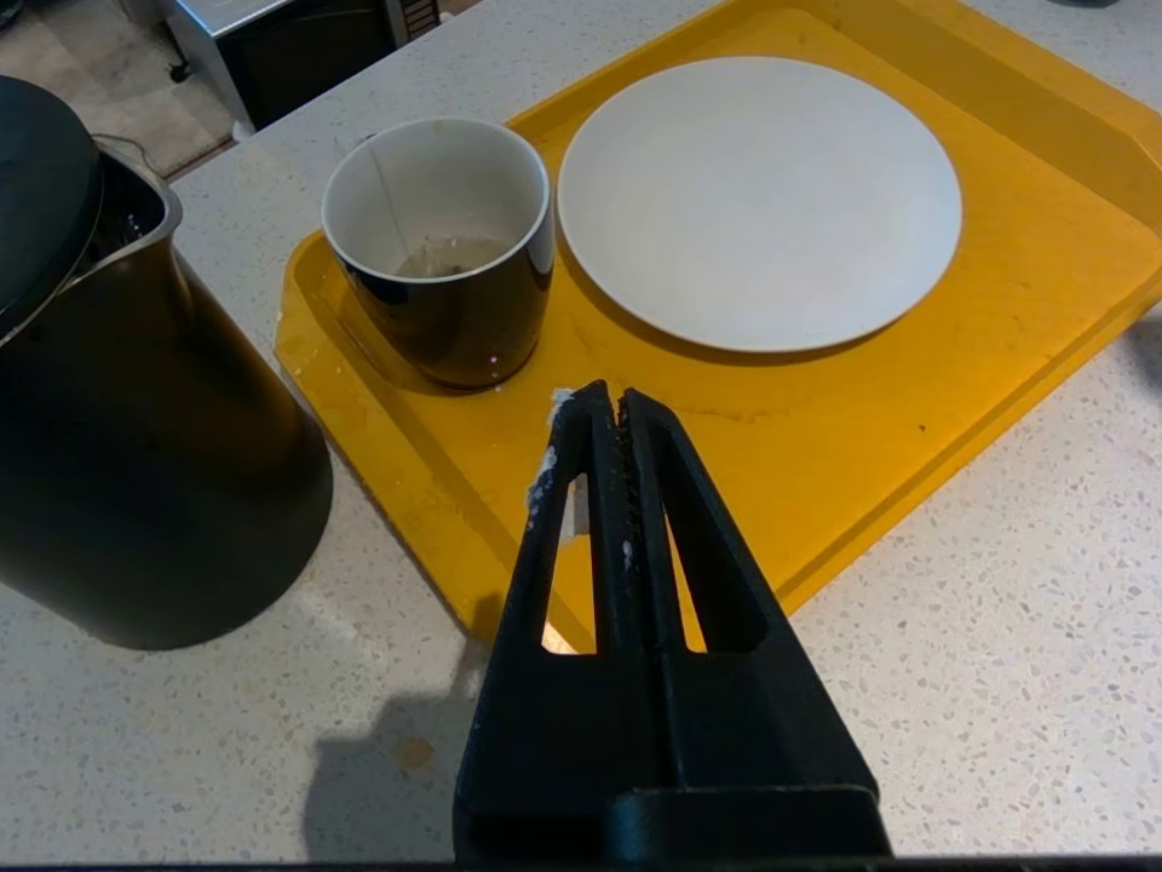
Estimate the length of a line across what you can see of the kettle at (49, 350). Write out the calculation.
Real size ≈ 17.1 cm
Endpoints: (49, 93), (49, 606)
Apparent size = 606 - 93 = 513 px
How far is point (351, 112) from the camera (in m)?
0.479
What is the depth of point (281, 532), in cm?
31.4
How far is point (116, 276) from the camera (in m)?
0.207
